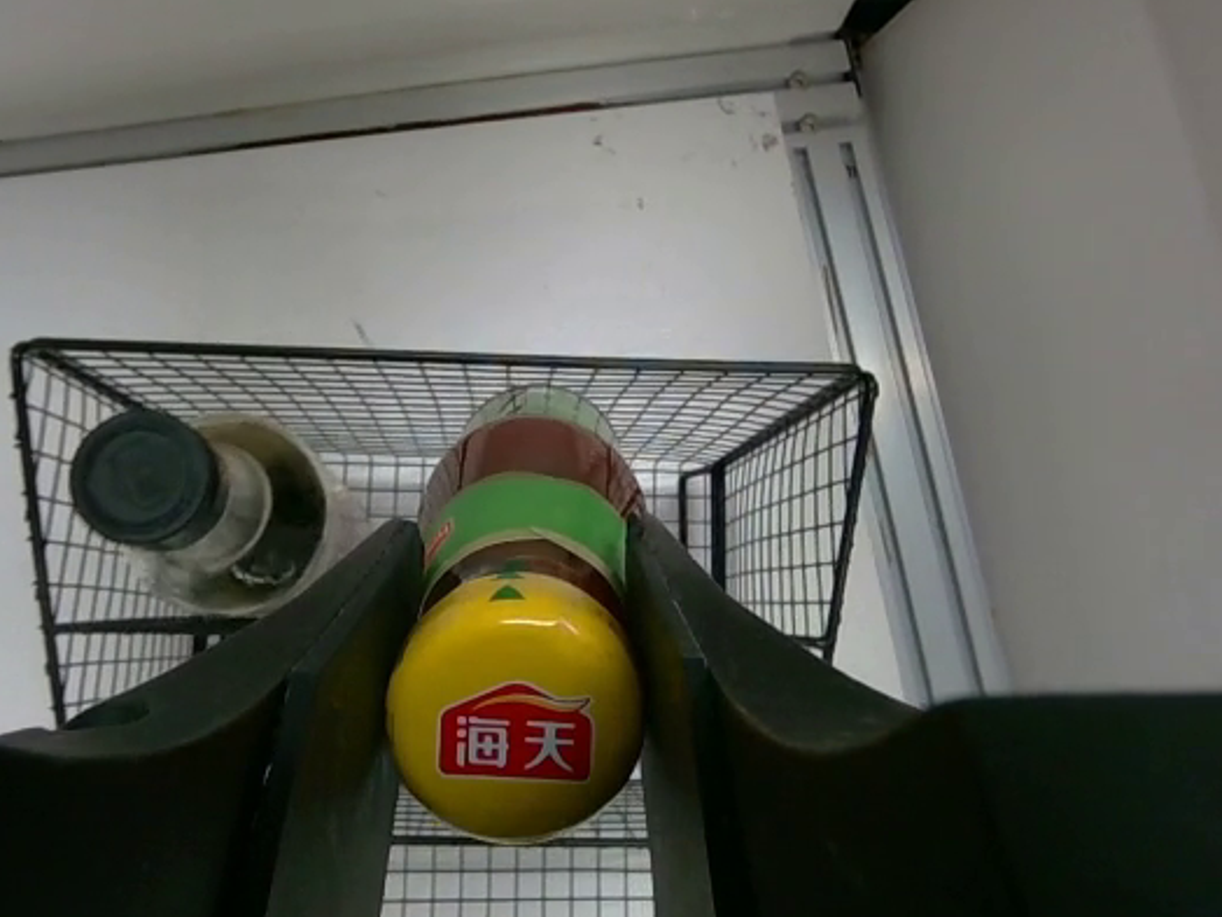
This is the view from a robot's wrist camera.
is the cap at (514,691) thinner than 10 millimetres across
no
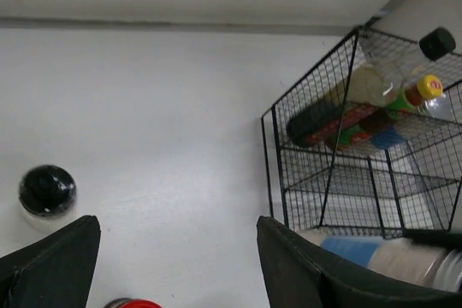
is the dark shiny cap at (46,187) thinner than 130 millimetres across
yes
